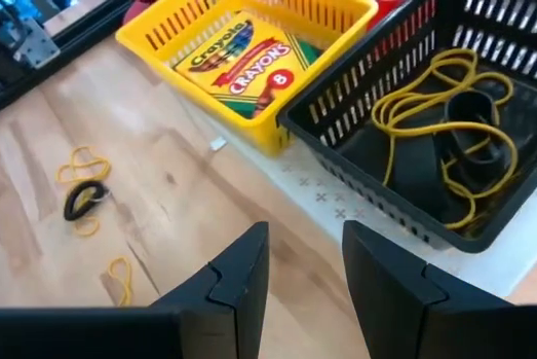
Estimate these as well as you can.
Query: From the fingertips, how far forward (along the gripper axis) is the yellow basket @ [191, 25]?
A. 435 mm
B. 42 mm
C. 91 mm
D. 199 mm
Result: D
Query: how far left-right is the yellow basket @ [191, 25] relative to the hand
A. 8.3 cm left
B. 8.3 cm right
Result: A
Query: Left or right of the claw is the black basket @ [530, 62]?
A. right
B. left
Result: A
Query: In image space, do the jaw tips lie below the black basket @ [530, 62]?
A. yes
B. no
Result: A
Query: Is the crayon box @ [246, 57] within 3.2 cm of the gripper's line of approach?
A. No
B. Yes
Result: A
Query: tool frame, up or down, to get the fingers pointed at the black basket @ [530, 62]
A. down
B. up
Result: B
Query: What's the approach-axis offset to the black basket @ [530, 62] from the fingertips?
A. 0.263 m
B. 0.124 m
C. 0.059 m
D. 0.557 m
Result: B
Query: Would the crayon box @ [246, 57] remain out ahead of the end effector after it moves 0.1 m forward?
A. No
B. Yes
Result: B
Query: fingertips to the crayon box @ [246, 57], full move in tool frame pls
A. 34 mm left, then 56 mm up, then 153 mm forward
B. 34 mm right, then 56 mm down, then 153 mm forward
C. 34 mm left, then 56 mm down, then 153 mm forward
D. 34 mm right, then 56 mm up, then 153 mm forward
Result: A
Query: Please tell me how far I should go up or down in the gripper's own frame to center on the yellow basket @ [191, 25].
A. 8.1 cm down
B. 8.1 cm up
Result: B
